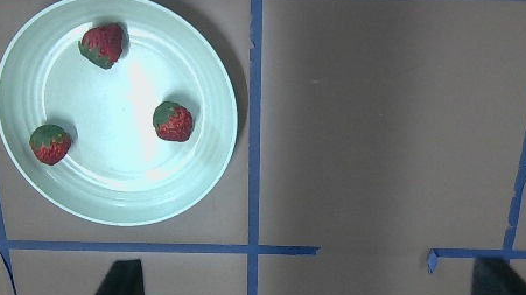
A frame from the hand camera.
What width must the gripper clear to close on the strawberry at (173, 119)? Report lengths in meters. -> Around 0.031m, I'd say.
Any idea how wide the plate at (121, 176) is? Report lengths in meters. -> 0.195m, roughly.
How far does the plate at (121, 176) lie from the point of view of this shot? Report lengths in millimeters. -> Somewhere near 478mm.
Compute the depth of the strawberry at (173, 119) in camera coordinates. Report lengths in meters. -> Around 0.432m.
